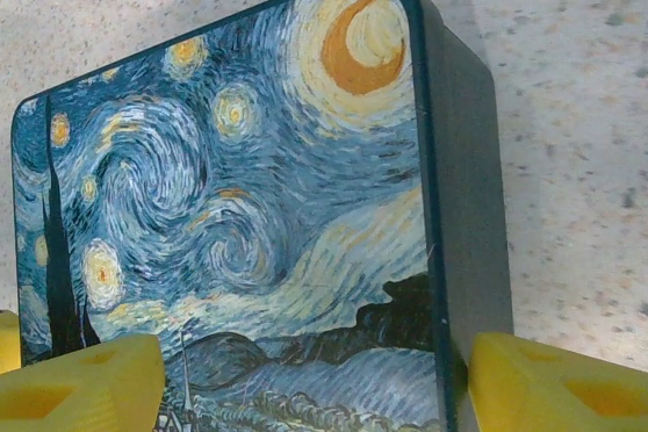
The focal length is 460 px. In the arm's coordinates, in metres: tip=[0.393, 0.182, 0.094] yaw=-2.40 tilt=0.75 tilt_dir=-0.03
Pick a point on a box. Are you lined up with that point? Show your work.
Box: pixel (265, 192)
Where the gripper would land if it went straight down: (332, 347)
Offset right in the image: about -0.017 m
Offset up in the image: about 0.035 m
Image right, in the arm's axes = (cos(yaw), sin(yaw)) = (cos(-2.40), sin(-2.40)) = (-0.737, -0.675)
Image up, in the arm's axes = (-sin(yaw), cos(yaw)) = (0.675, -0.737)
Move = offset right * image right + offset up * image up = -0.017 * (-0.737, -0.675) + 0.035 * (0.675, -0.737) = (0.036, -0.014) m
New position = tip + move = (0.393, 0.182) + (0.036, -0.014) = (0.429, 0.168) m
Length of the move = sqrt(0.036^2 + (-0.014)^2) = 0.039 m
Lined up (within 0.02 m)? 0.039 >= 0.02, so no
